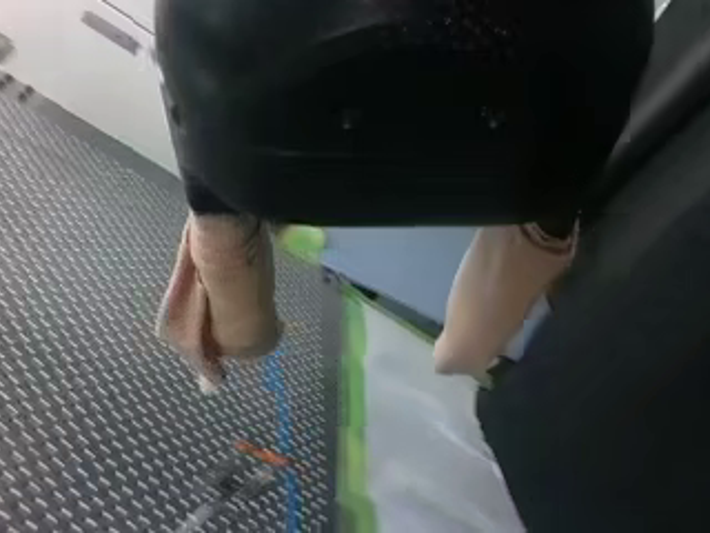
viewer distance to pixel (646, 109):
56.9 in
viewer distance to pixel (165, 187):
37.6 in
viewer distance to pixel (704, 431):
34.1 in
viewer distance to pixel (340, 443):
30.3 in
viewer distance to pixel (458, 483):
34.5 in
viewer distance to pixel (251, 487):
17.3 in
